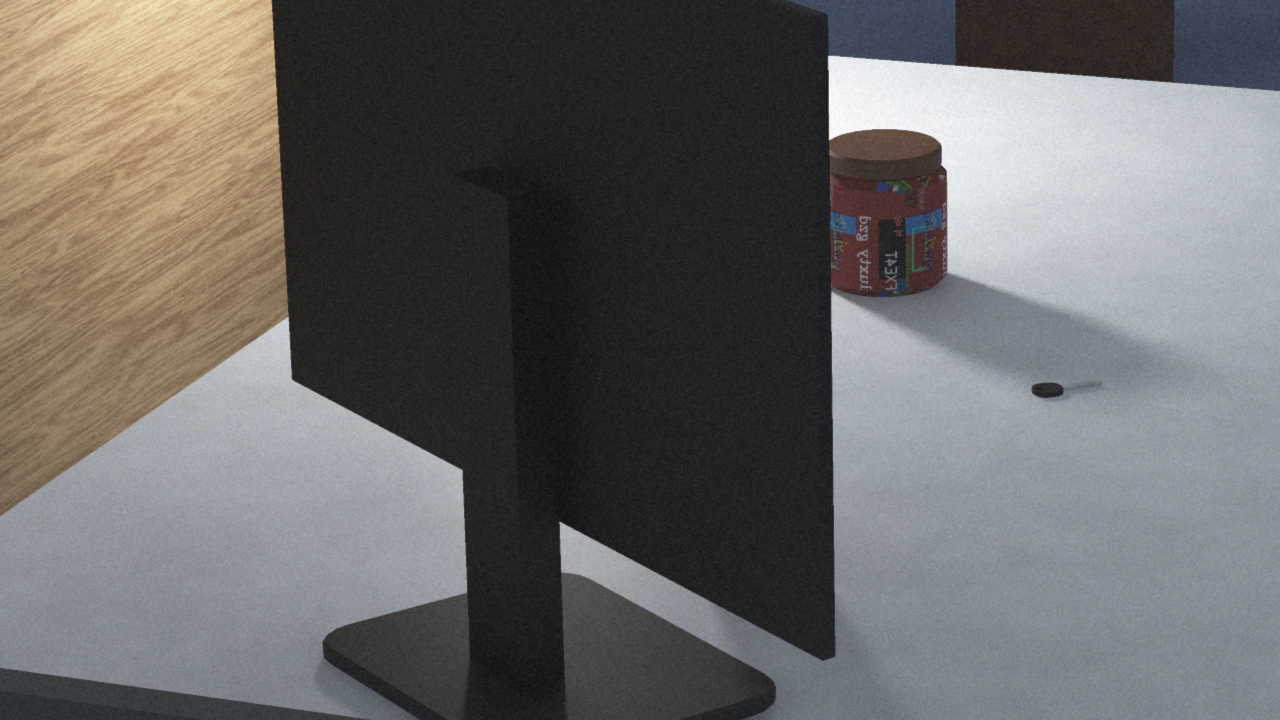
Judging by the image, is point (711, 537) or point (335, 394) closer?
point (711, 537)

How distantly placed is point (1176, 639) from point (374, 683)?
0.43m

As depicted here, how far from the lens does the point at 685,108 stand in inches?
84.61

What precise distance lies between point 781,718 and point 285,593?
1.092ft

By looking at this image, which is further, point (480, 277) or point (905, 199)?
point (905, 199)

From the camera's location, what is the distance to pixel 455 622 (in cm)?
243.5

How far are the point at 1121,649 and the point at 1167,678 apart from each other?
0.150 ft

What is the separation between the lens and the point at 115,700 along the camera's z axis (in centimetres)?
170.1

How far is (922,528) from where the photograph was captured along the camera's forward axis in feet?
8.46

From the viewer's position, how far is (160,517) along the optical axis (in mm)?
2627

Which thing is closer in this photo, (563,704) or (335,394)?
(563,704)

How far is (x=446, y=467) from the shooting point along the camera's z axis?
8.841 feet

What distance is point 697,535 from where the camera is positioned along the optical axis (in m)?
2.22

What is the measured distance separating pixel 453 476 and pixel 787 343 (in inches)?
23.52

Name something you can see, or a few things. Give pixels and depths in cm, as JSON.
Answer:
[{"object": "monitor", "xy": [575, 327], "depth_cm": 227.7}, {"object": "key", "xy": [1059, 389], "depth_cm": 279.0}]

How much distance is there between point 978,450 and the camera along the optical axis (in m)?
2.70

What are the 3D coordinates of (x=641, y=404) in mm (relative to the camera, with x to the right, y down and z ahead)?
(1, 22, 2239)

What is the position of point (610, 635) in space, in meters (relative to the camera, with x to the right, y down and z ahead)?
(-0.016, 0.149, 2.412)
